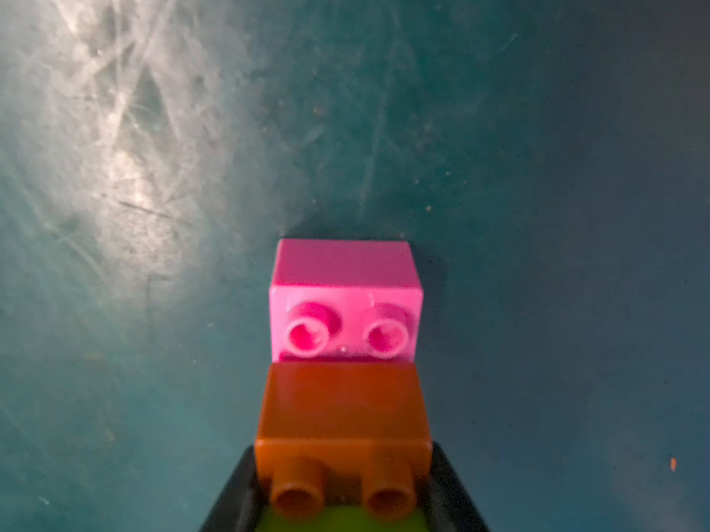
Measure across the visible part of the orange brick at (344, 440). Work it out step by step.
Actual span ≈ 3.1 cm
Edges: (257, 438), (431, 442)
Span in pixels = √((431 - 257)² + (442 - 438)²) = 174 px
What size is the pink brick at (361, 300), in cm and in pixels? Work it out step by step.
Actual span ≈ 3.0 cm
Edges: (269, 300), (422, 300)
Span in pixels = 422 - 269 = 153 px
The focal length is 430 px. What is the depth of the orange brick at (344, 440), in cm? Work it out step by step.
Distance from the camera = focal length · actual span / span in pixels = 430 · 3.1 / 174 = 7.7 cm
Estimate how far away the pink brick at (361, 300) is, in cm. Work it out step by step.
Distance from the camera = focal length · actual span / span in pixels = 430 · 3.0 / 153 = 8.4 cm
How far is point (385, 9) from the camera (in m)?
0.082
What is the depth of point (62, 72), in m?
0.087
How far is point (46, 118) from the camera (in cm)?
9.1
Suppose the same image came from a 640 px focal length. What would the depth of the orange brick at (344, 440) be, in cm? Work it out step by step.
Distance from the camera = focal length · actual span / span in pixels = 640 · 3.1 / 174 = 11.4 cm
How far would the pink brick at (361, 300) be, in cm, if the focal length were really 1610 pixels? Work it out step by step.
Distance from the camera = focal length · actual span / span in pixels = 1610 · 3.0 / 153 = 31.6 cm
